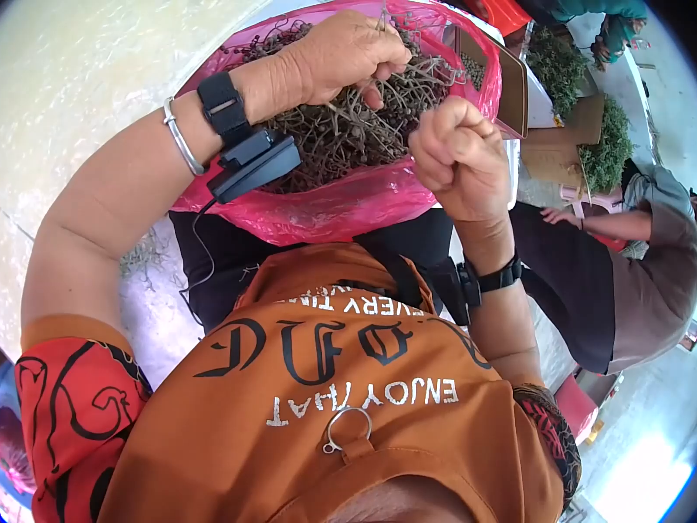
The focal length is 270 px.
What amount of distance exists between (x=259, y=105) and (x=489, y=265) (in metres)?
0.237

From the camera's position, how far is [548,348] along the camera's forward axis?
181.3cm

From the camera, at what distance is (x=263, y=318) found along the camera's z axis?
0.185 metres

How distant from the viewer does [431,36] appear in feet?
0.796

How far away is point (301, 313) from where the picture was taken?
20.6cm

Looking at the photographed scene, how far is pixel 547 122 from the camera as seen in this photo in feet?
2.759

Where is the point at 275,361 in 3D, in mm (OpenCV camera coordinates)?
(-44, 62, 152)

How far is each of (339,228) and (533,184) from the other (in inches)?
57.57

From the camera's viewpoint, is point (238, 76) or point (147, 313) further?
point (147, 313)

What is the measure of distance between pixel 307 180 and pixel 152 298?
892 millimetres

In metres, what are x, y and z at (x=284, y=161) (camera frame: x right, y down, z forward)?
(-0.045, -0.073, 0.182)

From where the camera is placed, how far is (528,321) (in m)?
0.250

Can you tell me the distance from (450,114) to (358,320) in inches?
6.97

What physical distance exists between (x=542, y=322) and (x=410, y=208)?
209.2cm

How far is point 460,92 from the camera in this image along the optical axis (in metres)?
0.268

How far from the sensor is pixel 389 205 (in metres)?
0.271

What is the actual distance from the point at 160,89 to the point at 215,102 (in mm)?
83

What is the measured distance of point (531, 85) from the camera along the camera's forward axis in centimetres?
74.5

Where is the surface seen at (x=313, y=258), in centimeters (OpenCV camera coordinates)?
(-4.5, -0.5, 34.5)
